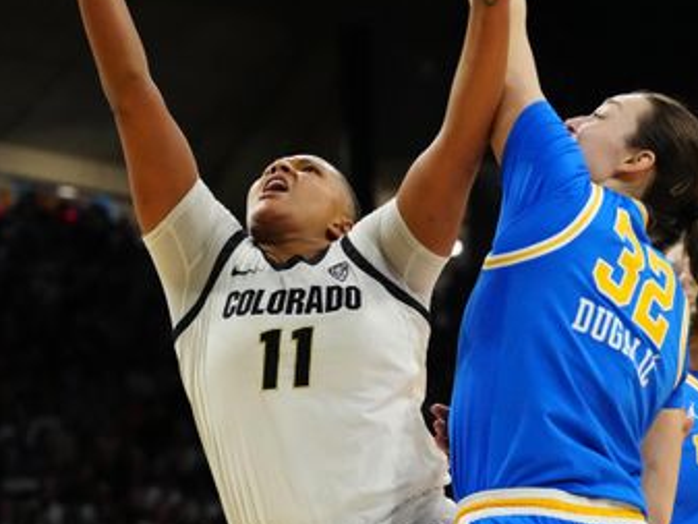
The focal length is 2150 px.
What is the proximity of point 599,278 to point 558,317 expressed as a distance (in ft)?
0.36

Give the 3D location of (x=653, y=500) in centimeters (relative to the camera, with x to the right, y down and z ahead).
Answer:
(55, 43, 394)

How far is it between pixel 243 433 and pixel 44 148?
22.1 m

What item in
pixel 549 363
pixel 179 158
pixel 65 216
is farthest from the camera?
pixel 65 216

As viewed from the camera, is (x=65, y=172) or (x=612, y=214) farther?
(x=65, y=172)

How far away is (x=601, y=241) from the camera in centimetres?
383

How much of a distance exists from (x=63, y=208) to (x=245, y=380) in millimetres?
20333

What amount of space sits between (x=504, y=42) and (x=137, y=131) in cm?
86

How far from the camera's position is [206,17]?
26.2 meters

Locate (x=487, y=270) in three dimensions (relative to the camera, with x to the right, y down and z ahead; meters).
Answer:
(0.25, 0.02, 3.94)

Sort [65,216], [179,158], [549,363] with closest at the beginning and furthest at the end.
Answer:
[549,363] < [179,158] < [65,216]

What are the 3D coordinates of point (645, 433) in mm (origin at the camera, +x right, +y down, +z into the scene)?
(542, 314, 3958)

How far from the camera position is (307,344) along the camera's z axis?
4.26m

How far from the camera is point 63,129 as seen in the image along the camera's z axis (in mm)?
25918

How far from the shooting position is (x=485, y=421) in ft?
12.5

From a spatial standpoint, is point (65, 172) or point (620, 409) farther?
point (65, 172)

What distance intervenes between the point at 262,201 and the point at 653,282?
3.03 feet

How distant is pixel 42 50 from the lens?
82.8 ft

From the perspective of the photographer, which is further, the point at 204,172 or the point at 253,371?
the point at 204,172

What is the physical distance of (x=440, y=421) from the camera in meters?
4.37

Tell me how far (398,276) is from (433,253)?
0.29ft

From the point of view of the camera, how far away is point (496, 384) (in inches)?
150

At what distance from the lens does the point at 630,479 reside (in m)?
3.80
